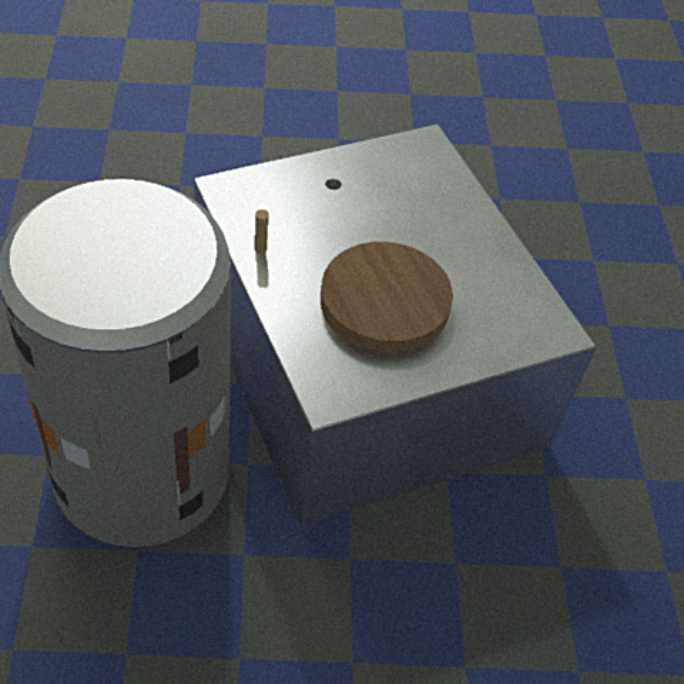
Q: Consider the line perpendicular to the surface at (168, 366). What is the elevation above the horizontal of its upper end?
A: 0°.
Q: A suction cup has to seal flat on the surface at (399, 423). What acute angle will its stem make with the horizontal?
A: 0°.
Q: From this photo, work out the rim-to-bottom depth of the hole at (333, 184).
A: 0.5 cm.
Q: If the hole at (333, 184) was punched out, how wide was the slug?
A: 0.7 cm.
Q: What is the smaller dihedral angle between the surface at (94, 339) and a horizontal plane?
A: 45°.
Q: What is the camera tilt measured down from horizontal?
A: 51°.
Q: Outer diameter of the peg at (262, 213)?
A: 0.5 cm.
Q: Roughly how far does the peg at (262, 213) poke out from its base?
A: 1.8 cm.
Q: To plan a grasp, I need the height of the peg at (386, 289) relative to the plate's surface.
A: 0.7 cm.
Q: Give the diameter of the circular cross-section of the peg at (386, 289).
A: 4.5 cm.
